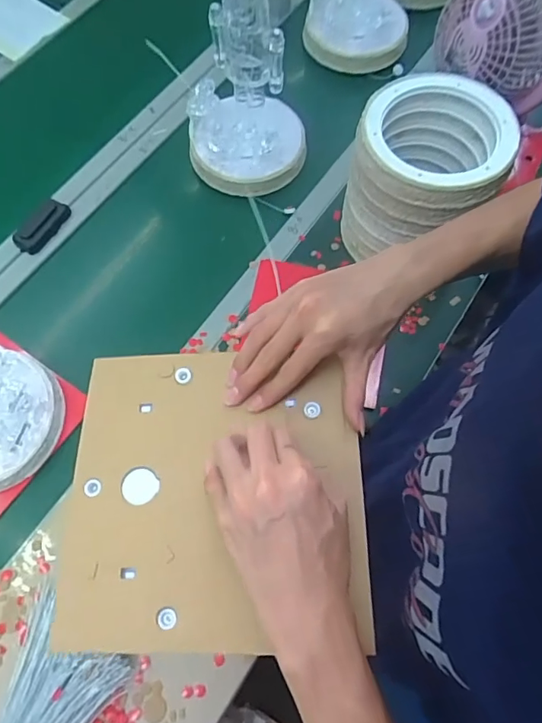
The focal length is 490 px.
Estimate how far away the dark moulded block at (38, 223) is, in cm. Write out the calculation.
Edges: (66, 204), (20, 251)
Real size ~ 11.2 cm
Size in the image = sqrt((66 - 20)**2 + (251 - 204)**2) = 66 px
Distance from the camera = focal length * real size / size in the image = 490 * 11.2 / 66 = 83.2 cm
